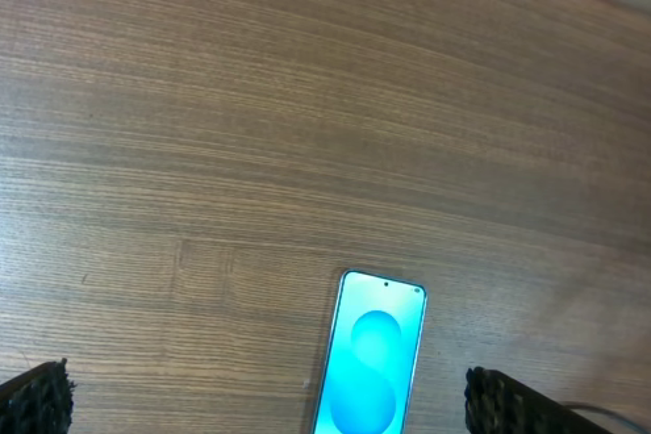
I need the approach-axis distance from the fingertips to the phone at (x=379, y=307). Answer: Approximately 19.5 centimeters
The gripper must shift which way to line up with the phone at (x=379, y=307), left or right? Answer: Right
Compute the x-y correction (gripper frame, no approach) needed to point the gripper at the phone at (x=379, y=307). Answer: Right: 7.7 centimeters / down: 11.6 centimeters
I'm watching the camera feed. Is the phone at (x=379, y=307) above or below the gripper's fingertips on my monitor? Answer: Above
